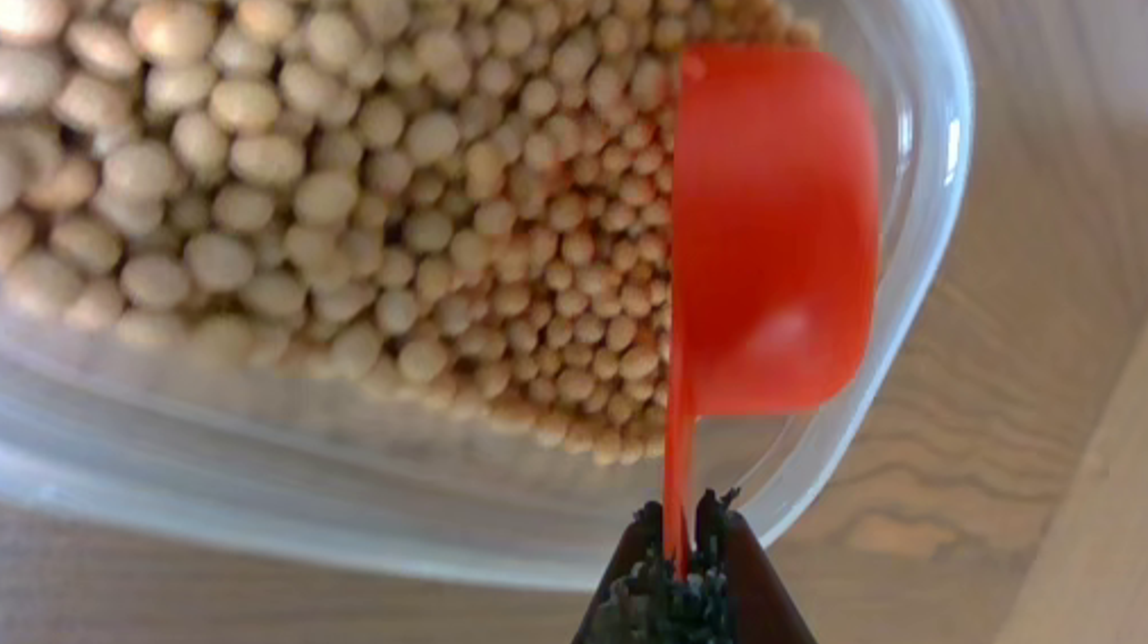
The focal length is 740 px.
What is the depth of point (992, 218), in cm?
32.3
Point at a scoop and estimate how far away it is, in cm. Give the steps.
Position in the image: (777, 223)
Edges: (674, 309), (869, 314)
Span in pixels = sqrt((869 - 674)^2 + (314 - 309)^2) = 195 px
Physical span: about 2.7 cm
Distance = focal length * physical span / span in pixels = 740 * 2.7 / 195 = 10.2 cm
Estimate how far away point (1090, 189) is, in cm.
38.2
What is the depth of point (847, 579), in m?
0.34
